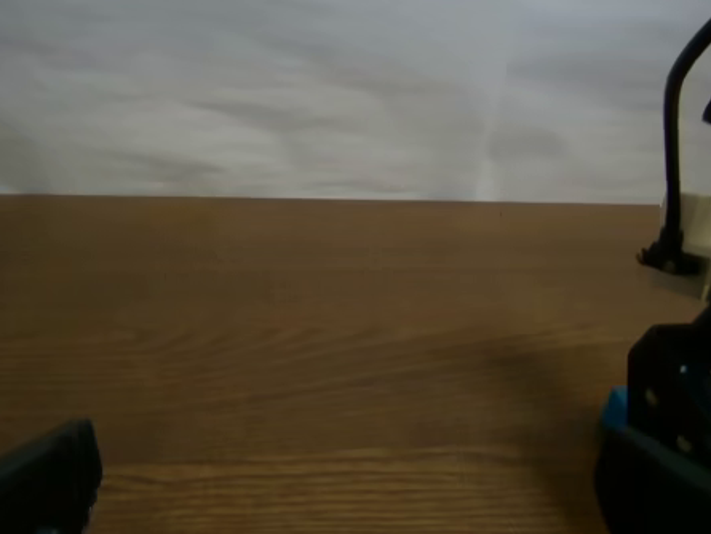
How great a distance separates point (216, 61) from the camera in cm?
53.9

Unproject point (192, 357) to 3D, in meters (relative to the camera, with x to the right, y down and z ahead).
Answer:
(-0.116, 0.064, 0.367)

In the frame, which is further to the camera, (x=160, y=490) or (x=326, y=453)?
(x=326, y=453)

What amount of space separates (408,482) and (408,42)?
45.1 cm

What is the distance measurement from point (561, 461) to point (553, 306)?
181mm

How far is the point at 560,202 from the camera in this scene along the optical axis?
0.688 meters

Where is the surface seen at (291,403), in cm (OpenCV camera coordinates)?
(-4.2, 8.9, 33.8)

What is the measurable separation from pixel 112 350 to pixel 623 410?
1.135ft

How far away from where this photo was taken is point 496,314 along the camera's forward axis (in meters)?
0.446

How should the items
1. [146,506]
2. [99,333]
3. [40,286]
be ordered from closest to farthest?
[146,506] → [99,333] → [40,286]

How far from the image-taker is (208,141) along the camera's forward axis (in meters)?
0.582

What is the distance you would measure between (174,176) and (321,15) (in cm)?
24.3

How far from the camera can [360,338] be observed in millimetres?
404

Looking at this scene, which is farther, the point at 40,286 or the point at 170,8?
the point at 170,8

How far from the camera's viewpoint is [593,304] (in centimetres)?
47.2

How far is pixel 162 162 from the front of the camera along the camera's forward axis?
0.586m

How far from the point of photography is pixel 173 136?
1.878ft

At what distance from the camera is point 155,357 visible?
363 millimetres

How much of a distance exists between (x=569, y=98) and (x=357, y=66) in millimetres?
257

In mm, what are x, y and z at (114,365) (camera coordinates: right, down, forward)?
(-167, 68, 353)

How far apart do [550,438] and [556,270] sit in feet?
0.759

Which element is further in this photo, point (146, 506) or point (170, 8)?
point (170, 8)

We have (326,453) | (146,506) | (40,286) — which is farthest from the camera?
(40,286)
